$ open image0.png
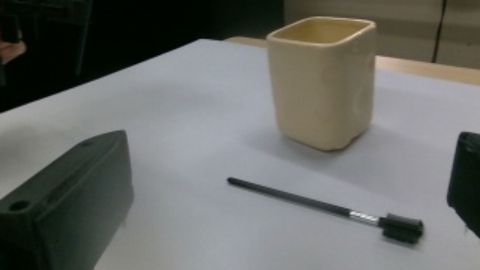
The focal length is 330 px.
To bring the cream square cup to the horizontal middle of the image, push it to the left.
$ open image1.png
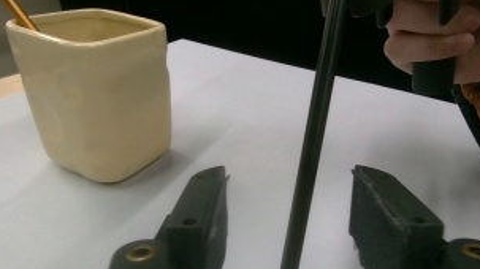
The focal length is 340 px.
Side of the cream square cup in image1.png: left.
